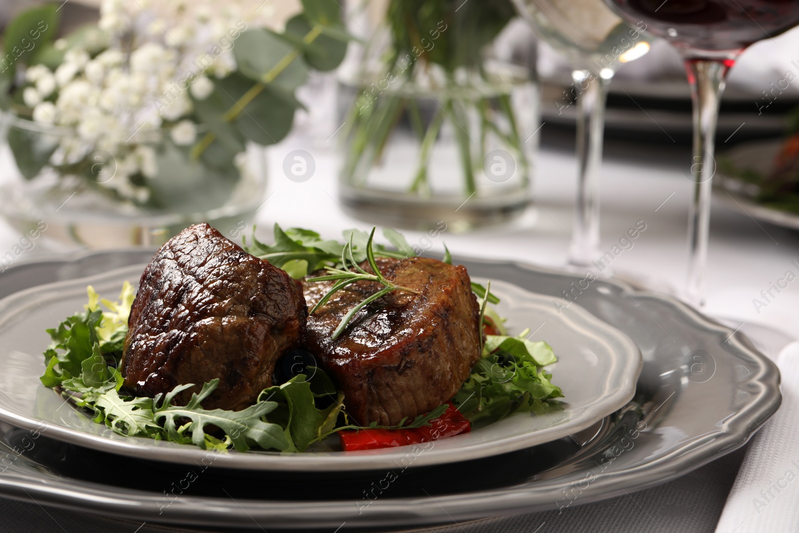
How much more depth does the glass stem seen at <702, 167> have than the rosemary sprig seen at <354, 277>?
(a) 3 inches
(b) 5 inches
b
Which one is closer to the lens, the seared meat piece seen at <211, 319> or the surface at <471, 144>, in this image?
(a) the surface at <471, 144>
(b) the seared meat piece seen at <211, 319>
b
From where this photo was taken, how far away is the red pepper slice seen at <406, 435>?
(a) 16 inches
(b) 23 inches
a
